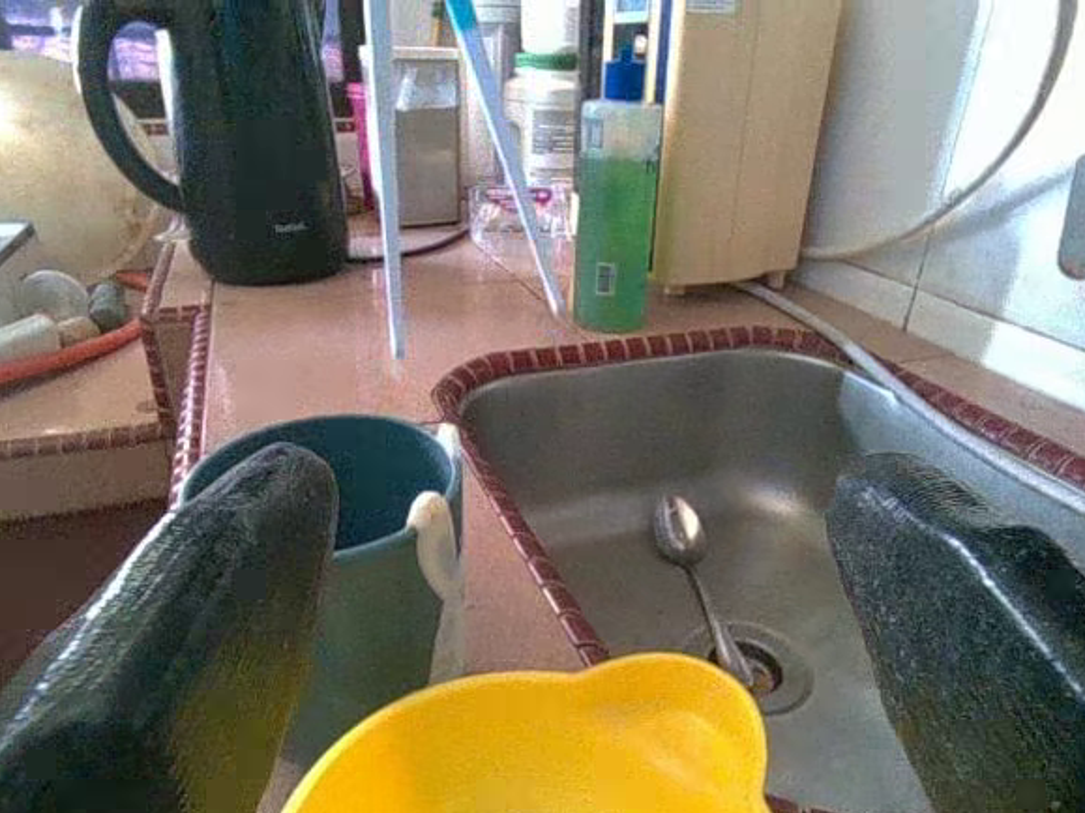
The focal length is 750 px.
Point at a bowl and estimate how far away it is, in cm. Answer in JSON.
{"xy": [538, 785], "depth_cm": 19.1}
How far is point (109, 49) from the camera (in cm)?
59.9
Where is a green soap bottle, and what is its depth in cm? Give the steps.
Pixel: (615, 186)
Edge pixels: (612, 332), (624, 52)
Size in the image = √((624 − 612)² + (332 − 52)²) = 280 px
Actual size ≈ 20.2 cm
Distance = focal length × actual size ÷ size in the image = 750 × 20.2 ÷ 280 = 54.1 cm
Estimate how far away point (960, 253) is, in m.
0.561
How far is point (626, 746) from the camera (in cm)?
19.2
